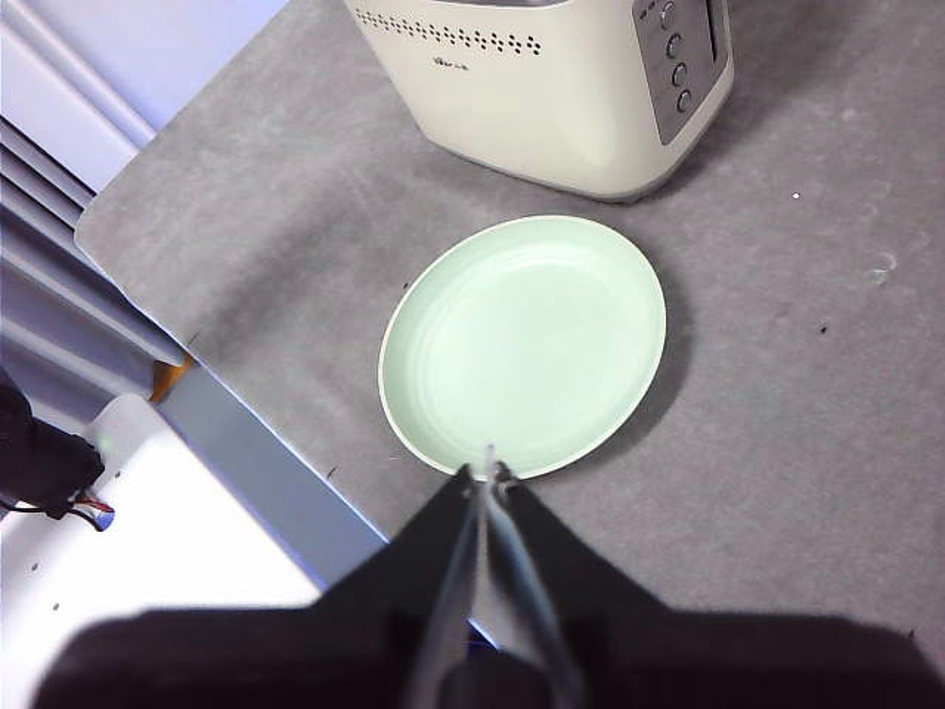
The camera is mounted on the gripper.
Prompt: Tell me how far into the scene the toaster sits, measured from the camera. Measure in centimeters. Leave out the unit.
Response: 39.8

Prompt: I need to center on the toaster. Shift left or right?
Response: right

